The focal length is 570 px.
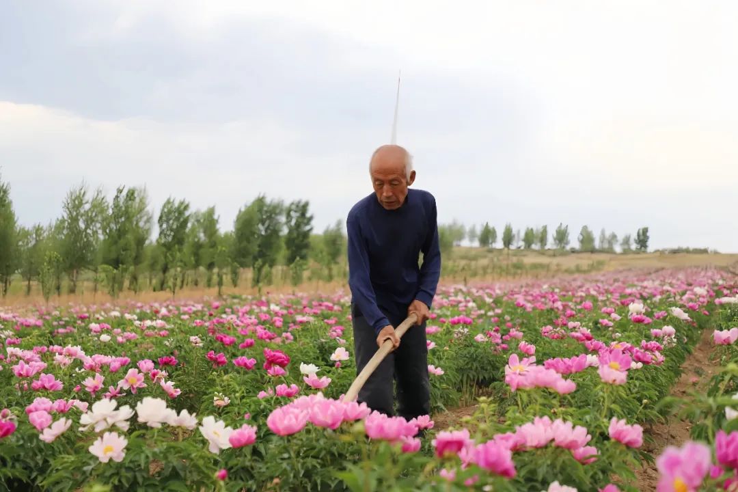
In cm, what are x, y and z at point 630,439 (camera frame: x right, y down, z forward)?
(83, 61, 181)

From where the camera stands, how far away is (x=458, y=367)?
548 cm

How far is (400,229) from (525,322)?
14.3ft

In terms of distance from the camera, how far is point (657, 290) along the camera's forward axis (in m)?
10.3

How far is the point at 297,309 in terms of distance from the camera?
8.95 metres

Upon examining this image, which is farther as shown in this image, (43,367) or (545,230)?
(545,230)

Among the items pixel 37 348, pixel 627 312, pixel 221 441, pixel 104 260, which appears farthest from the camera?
pixel 104 260

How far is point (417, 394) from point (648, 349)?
169 centimetres

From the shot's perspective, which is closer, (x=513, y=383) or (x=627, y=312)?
(x=513, y=383)

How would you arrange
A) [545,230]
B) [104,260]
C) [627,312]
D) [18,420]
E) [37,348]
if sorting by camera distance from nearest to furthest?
[18,420], [37,348], [627,312], [104,260], [545,230]

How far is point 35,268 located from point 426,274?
23522 mm

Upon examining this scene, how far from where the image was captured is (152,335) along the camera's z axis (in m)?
5.92

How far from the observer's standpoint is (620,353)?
220cm

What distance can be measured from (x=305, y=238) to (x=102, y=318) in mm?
29542

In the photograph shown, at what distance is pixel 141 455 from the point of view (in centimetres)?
200

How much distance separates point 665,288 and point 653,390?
694 cm

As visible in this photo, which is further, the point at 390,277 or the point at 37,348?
the point at 37,348

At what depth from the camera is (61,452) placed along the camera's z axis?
2689mm

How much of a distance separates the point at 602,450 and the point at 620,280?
48.9ft

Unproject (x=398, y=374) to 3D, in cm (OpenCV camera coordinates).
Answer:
(18, 81, 359)

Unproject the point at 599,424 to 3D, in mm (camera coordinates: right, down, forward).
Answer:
(883, 681, 2188)

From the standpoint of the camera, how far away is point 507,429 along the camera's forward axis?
6.91ft

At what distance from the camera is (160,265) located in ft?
79.9
